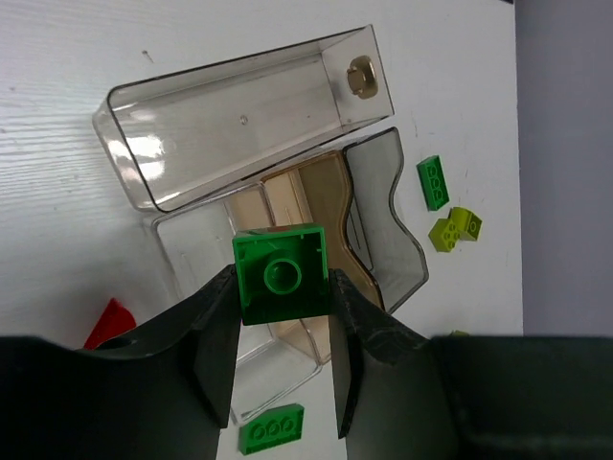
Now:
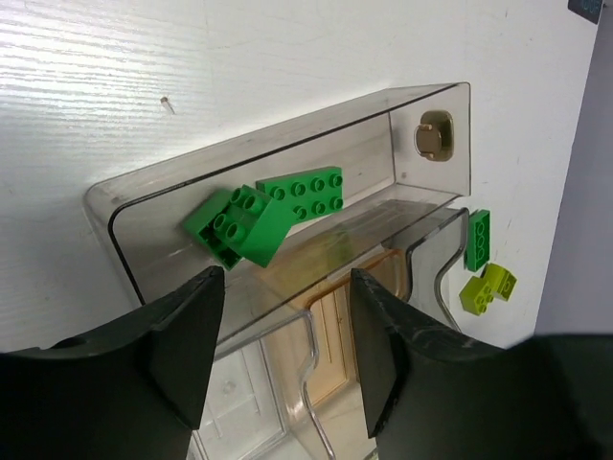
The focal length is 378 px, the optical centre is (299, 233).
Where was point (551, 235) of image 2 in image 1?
[515, 188]
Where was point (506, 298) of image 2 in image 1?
[474, 237]
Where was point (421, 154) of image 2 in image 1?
[354, 93]
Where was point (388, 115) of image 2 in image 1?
[323, 67]
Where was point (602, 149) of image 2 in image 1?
[547, 108]
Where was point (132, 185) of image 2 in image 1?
[124, 98]
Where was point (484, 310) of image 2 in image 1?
[452, 245]
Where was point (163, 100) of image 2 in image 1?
[143, 52]
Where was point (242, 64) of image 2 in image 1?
[199, 29]
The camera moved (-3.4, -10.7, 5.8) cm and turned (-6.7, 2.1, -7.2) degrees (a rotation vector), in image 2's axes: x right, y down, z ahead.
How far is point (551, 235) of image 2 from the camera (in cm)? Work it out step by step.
Match in image 1: (515, 188)
Lens distortion: small
With the camera's turn undone = (515, 188) rotated by (6.7, -2.1, 7.2) degrees = (507, 171)
Disparity in y = 171 - 235 = -64 px
Pixels from centre = 171 - 233 = -62 px
Depth = (focal length * move down - pixels from centre * move ahead) / disparity = (378 * (-10.7) - (-62) * 5.8) / (-64) = (-4044.6 - (-359.6)) / (-64) = -3685 / (-64) = 57.6 cm
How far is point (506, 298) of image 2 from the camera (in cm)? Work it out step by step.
Match in image 1: (474, 237)
Lens distortion: small
With the camera's turn undone = (474, 237) rotated by (6.7, -2.1, 7.2) degrees = (459, 214)
Disparity in y = 214 - 298 = -84 px
Pixels from centre = 214 - 233 = -19 px
Depth = (focal length * move down - pixels from centre * move ahead) / disparity = (378 * (-10.7) - (-19) * 5.8) / (-84) = (-4044.6 - (-110.2)) / (-84) = -3934.4 / (-84) = 46.8 cm
